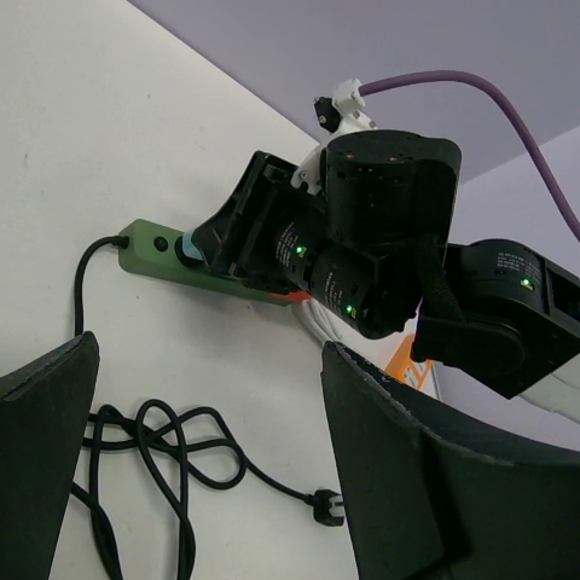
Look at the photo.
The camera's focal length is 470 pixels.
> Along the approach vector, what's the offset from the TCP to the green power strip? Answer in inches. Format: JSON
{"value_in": 9.1}
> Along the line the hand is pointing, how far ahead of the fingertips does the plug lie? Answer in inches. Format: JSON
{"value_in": 2.8}
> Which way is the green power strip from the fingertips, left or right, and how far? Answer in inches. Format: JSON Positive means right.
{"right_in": -2.9}
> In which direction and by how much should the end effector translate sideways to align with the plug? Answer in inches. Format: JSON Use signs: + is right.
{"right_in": 4.6}
